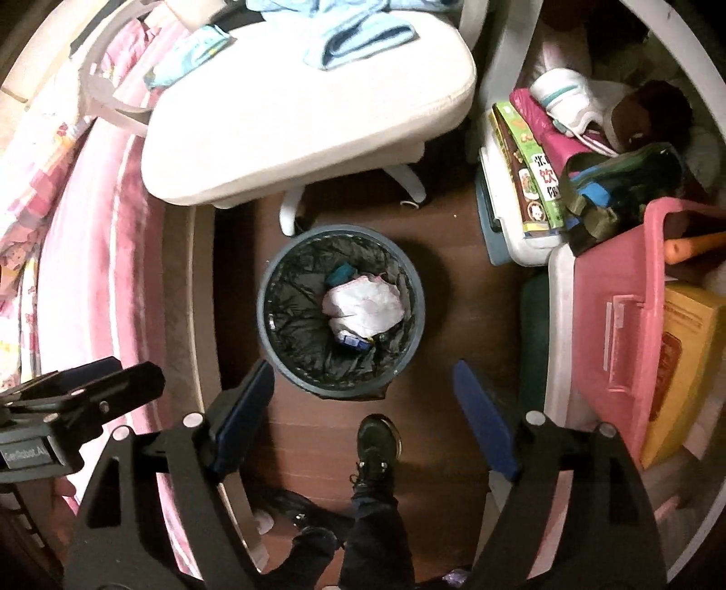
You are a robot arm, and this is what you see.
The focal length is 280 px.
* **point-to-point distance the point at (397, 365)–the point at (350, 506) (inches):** 26.1
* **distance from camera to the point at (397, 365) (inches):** 19.2
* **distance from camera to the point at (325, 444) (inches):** 31.0
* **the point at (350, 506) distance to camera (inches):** 29.4
